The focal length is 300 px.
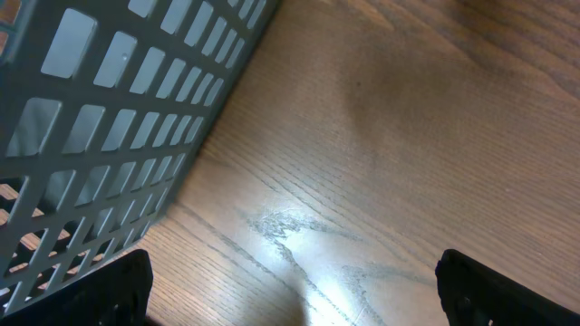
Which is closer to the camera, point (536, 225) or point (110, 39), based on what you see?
point (110, 39)

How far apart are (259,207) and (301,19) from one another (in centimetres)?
18.7

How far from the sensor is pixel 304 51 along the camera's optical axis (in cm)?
28.1

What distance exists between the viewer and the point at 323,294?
28.7 centimetres

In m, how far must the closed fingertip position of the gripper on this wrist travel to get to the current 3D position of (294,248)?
0.201

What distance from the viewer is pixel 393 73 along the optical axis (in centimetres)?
26.7

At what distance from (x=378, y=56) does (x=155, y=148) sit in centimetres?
20.6

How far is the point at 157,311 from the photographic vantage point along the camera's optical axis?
0.320m

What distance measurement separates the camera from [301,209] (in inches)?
11.32

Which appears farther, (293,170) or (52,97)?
(293,170)

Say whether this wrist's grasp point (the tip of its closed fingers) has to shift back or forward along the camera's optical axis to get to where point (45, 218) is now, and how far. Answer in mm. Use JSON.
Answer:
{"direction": "forward", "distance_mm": 51}

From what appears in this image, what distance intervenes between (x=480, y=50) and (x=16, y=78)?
1.008 feet

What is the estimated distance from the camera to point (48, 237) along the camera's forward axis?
155 millimetres

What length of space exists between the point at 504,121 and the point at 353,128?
0.418 feet

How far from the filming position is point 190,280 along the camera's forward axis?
1.022 ft

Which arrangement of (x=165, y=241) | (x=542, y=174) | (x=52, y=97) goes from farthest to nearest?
(x=165, y=241) > (x=542, y=174) > (x=52, y=97)

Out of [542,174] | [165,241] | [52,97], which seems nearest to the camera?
[52,97]

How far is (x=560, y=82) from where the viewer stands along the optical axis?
0.791 ft

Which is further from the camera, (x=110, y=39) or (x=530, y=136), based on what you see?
(x=530, y=136)

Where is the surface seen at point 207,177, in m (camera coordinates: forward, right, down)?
(0.304, -0.087, 0.013)

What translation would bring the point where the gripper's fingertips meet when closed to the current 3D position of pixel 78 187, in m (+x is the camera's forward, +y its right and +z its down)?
(0.060, -0.112, -0.021)

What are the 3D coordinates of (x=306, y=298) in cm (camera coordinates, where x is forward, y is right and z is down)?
(29.0, 1.5, 13.3)

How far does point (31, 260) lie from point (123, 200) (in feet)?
0.194

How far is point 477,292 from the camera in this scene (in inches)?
2.96

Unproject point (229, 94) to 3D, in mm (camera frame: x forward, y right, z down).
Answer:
(296, -62, -70)

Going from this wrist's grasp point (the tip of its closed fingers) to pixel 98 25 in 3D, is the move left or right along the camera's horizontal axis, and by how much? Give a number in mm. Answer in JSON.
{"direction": "left", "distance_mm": 77}

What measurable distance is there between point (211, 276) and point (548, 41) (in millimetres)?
375
